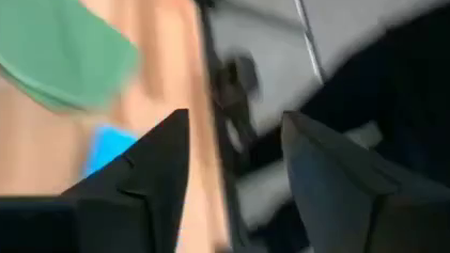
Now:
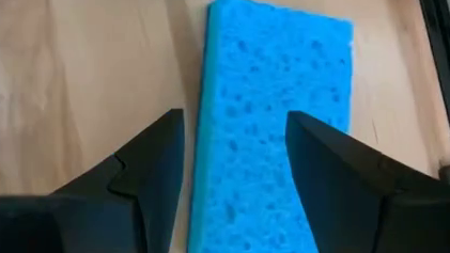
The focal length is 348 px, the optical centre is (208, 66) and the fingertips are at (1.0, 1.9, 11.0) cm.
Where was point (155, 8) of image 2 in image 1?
[70, 130]
